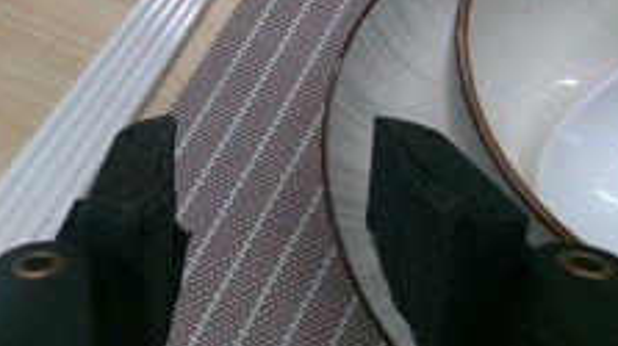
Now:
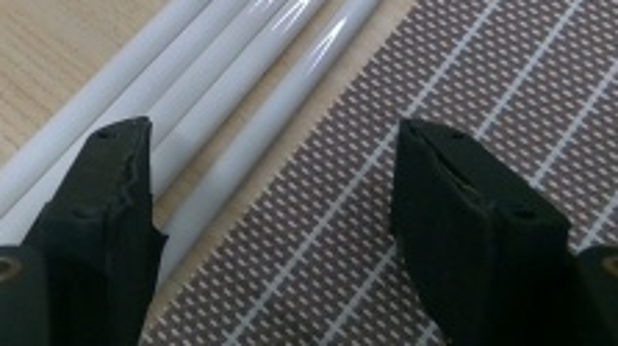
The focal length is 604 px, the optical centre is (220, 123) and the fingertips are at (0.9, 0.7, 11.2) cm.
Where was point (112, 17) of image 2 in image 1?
[4, 151]
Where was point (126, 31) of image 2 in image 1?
[12, 156]
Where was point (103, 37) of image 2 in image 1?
[0, 162]
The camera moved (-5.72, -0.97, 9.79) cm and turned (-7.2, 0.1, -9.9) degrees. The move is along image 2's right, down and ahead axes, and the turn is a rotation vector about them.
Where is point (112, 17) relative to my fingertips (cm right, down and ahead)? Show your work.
Same point in image 1: (4, 151)
Lens distortion: small
With the camera's turn undone = (4, 151) rotated by (7.2, -0.1, 9.9) degrees = (6, 37)
Parallax in x = 6 - 112 = -106 px
Pixels from centre = 6 - 220 = -214 px
Depth = (focal length * move right - pixels from centre * move ahead) / parallax = (604 * (-5.72) - (-214) * 9.79) / (-106) = (-3454.88 - (-2095.06)) / (-106) = -1359.82 / (-106) = 12.8 cm
Right of the camera = (x - centre x) * depth / focal length = (112 - 220) * 12.8 / 604 = -2.3 cm
Down from the camera = (y - centre y) * depth / focal length = (17 - 123) * 12.8 / 604 = -2.2 cm
Offset = (right, down, depth) - fingertips = (-2.3, -2.2, 12.8) - (0.9, 0.7, 11.2) = (-3.2, -2.9, 1.6) cm
Would closing now pinch that exact spot? no
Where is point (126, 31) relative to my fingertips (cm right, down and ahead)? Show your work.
Same point in image 1: (12, 156)
Lens distortion: small
With the camera's turn undone = (12, 156) rotated by (7.2, -0.1, 9.9) degrees = (14, 44)
Parallax in x = 14 - 126 = -112 px
Pixels from centre = 14 - 220 = -206 px
Depth = (focal length * move right - pixels from centre * move ahead) / parallax = (604 * (-5.72) - (-206) * 9.79) / (-112) = (-3454.88 - (-2016.74)) / (-112) = -1438.14 / (-112) = 12.8 cm
Right of the camera = (x - centre x) * depth / focal length = (126 - 220) * 12.8 / 604 = -2.0 cm
Down from the camera = (y - centre y) * depth / focal length = (31 - 123) * 12.8 / 604 = -1.9 cm
Offset = (right, down, depth) - fingertips = (-2.0, -1.9, 12.8) - (0.9, 0.7, 11.2) = (-2.9, -2.6, 1.6) cm
Would closing now pinch that exact spot? no
